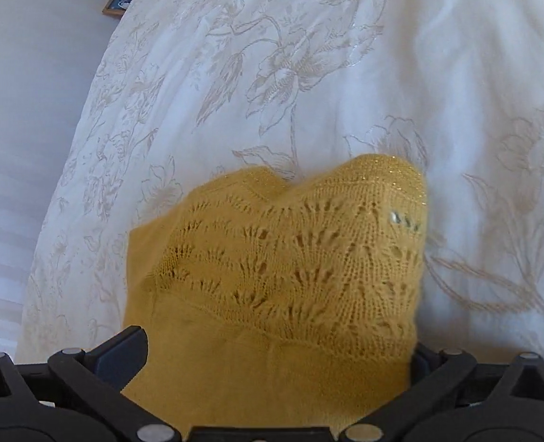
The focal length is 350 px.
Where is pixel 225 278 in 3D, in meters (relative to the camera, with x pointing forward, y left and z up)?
(0.150, 0.020, -0.025)

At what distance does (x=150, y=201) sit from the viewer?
0.30 metres

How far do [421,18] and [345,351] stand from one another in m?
0.15

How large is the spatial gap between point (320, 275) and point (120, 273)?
256mm

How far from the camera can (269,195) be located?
0.539 ft

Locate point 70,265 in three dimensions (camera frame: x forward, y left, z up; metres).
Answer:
(0.445, 0.288, -0.059)

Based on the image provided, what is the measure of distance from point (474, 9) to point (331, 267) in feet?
0.44

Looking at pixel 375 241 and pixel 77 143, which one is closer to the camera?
pixel 375 241

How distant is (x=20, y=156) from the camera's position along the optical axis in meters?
1.11

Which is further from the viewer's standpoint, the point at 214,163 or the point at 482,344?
the point at 214,163

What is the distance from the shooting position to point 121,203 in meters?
0.36

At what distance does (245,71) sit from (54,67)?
1459 millimetres

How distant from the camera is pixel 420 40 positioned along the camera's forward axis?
13.9cm

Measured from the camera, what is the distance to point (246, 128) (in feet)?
0.71

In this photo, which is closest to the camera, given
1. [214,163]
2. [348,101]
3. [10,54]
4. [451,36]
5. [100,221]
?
[451,36]

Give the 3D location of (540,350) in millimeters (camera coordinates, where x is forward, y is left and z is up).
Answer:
(77, -80, -36)

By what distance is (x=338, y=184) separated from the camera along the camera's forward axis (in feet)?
0.39

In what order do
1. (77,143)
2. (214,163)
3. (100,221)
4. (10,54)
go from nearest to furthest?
(214,163) < (100,221) < (77,143) < (10,54)

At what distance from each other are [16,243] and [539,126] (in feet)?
4.79

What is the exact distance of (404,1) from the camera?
0.15 meters

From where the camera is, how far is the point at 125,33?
0.65 m

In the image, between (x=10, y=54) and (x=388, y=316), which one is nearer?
(x=388, y=316)

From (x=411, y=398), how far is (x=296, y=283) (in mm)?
62
